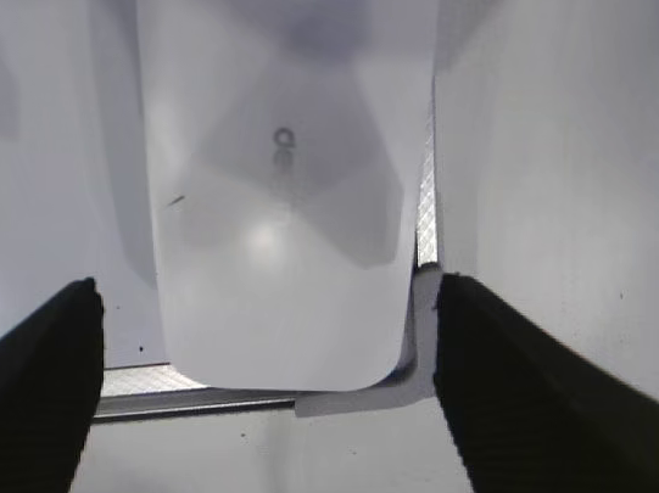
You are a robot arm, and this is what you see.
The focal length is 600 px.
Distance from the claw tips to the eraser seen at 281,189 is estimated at 2.9 cm.
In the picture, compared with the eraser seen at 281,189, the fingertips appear lower.
